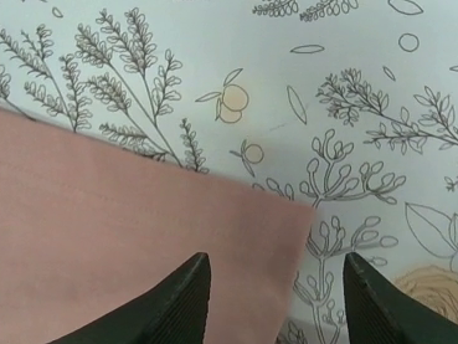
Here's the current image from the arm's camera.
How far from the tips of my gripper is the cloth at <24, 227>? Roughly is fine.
11 centimetres
